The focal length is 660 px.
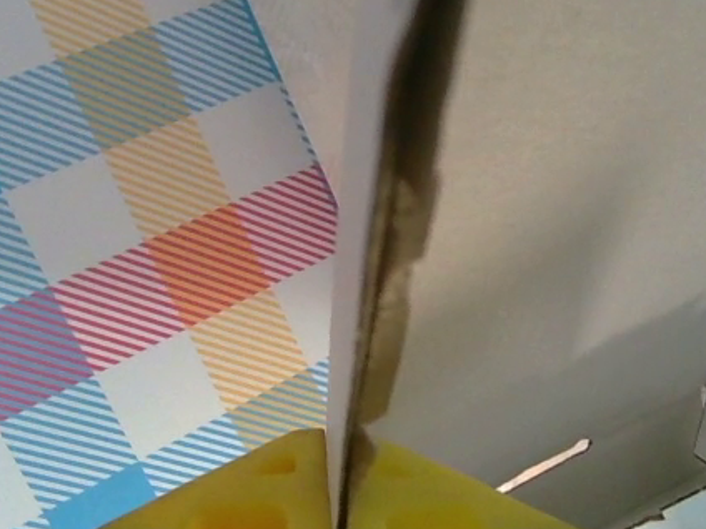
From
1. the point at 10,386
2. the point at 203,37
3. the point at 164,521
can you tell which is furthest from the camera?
the point at 203,37

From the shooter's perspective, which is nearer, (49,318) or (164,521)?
(164,521)

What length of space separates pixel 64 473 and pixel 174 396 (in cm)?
11.0

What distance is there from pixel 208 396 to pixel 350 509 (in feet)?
1.824

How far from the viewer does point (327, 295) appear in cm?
63.6

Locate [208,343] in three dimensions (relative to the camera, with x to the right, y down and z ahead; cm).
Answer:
(-13.2, 7.2, 60.0)

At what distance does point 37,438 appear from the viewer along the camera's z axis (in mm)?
553

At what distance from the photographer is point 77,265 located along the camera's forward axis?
557 mm

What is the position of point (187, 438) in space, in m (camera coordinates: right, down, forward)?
(-0.151, 0.157, 0.597)

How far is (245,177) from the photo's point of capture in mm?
603

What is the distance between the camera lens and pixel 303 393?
24.91 inches

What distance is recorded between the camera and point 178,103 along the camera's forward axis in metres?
0.579

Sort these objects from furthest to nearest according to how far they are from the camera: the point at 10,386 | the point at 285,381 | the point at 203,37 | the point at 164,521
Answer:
the point at 285,381 > the point at 203,37 > the point at 10,386 > the point at 164,521

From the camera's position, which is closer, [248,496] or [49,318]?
[248,496]

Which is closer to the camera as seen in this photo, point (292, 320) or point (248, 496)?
point (248, 496)

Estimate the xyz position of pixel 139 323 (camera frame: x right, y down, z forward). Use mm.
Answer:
(-190, 52, 577)

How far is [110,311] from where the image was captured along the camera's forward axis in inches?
22.38

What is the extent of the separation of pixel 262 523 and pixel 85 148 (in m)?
0.546

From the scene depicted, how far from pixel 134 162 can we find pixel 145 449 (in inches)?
10.11

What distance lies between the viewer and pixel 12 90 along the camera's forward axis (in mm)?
531

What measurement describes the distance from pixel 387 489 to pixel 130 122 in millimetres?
551

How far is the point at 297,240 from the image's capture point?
2.042 feet

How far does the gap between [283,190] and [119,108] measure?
0.542ft
